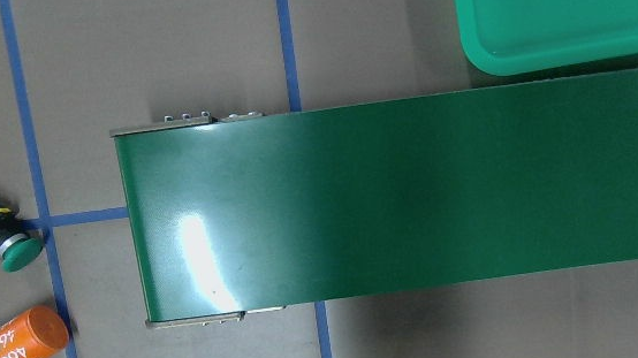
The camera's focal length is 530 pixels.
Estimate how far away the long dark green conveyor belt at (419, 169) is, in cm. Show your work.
Physical span ≈ 14.6 cm
Edge pixels: (411, 99), (434, 286)
Span in pixels = √((434 - 411)² + (286 - 99)²) = 188 px
Distance from the camera = focal length · physical span / span in pixels = 530 · 14.6 / 188 = 41.2 cm
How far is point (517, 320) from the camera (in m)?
0.51
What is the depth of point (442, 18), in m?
0.47
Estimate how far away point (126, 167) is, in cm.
41.1
